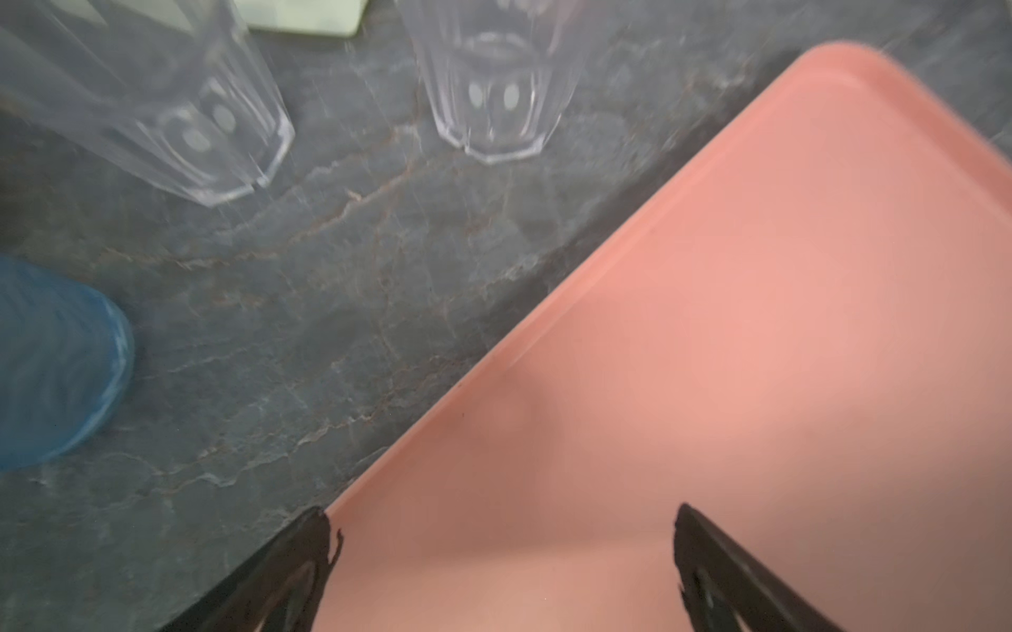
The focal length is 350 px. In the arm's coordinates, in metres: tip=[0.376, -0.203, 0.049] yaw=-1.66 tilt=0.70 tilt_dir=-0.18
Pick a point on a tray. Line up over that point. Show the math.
Tray: pixel (764, 365)
Spot straight below the gripper: (491, 490)
Offset right in the picture: about 0.116 m
Offset up in the picture: about 0.045 m
Picture right, in the arm's axes = (cos(yaw), sin(yaw)) = (cos(-1.66), sin(-1.66)) = (-0.089, -0.996)
Picture up, in the arm's axes = (-sin(yaw), cos(yaw)) = (0.996, -0.089)
Move = offset right * picture right + offset up * picture up = 0.116 * (-0.089, -0.996) + 0.045 * (0.996, -0.089) = (0.034, -0.120) m
Goal = tip + move = (0.376, -0.203) + (0.034, -0.120) = (0.410, -0.323) m
Length of the move = sqrt(0.034^2 + (-0.120)^2) = 0.125 m
Lined up to begin with (within 0.02 m)? 0.125 >= 0.02, so no
